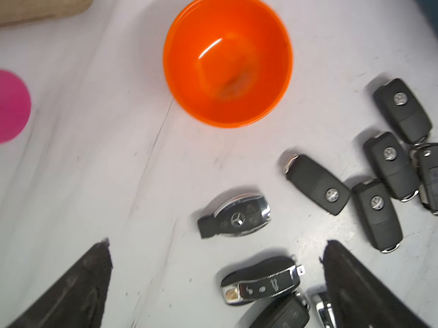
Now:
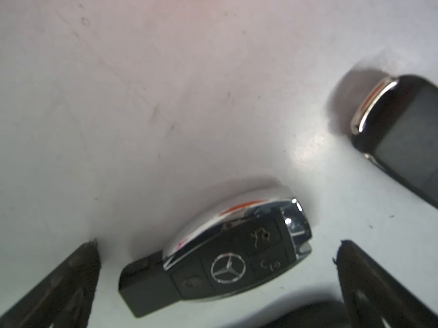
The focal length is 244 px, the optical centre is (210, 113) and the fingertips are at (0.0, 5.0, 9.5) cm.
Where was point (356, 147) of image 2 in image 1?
[286, 178]
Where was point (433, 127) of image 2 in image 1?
[310, 171]
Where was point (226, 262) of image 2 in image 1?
[237, 216]
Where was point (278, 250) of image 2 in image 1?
[257, 215]
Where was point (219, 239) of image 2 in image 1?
[235, 206]
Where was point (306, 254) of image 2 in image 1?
[268, 221]
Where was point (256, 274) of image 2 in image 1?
[247, 224]
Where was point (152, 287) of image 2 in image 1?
[209, 223]
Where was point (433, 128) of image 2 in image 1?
[310, 172]
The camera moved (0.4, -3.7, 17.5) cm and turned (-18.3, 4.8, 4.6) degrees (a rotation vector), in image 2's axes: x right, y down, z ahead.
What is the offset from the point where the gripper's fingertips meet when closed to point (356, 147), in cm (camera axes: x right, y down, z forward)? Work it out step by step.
In image 1: (286, 178)
Lens distortion: small
With the camera's turn undone = (286, 178) rotated by (18.3, -4.8, -4.6) degrees = (264, 93)
Disparity in x = 264 − 356 = -92 px
Pixels from centre = 264 − 210 = 54 px
Depth = (focal length × move right − pixels from centre × move ahead) / disparity = (244 × 0.4 − 54 × 17.5) / (-92) = (97.6 − 945) / (-92) = -847.4 / (-92) = 9.2 cm
Right of the camera = (x − centre x) × depth / focal length = (356 − 210) × 9.2 / 244 = 5.5 cm
Down from the camera = (y − centre y) × depth / focal length = (147 − 113) × 9.2 / 244 = 1.3 cm
Offset = (right, down, depth) − fingertips = (5.5, 1.3, 9.2) − (0.0, 5.0, 9.5) = (5.5, -3.7, -0.3) cm
If I closed now, would that point be between the fingertips? no
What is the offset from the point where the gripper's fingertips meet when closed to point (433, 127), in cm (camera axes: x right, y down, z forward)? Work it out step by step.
In image 1: (310, 171)
Lens distortion: small
With the camera's turn undone = (310, 171) rotated by (18.3, -4.8, -4.6) degrees = (286, 84)
Disparity in x = 286 − 433 = -147 px
Pixels from centre = 286 − 210 = 76 px
Depth = (focal length × move right − pixels from centre × move ahead) / disparity = (244 × 0.4 − 76 × 17.5) / (-147) = (97.6 − 1330) / (-147) = -1232.4 / (-147) = 8.4 cm
Right of the camera = (x − centre x) × depth / focal length = (433 − 210) × 8.4 / 244 = 7.7 cm
Down from the camera = (y − centre y) × depth / focal length = (127 − 113) × 8.4 / 244 = 0.5 cm
Offset = (right, down, depth) − fingertips = (7.7, 0.5, 8.4) − (0.0, 5.0, 9.5) = (7.7, -4.5, -1.1) cm
If I closed now, would that point be between the fingertips? no
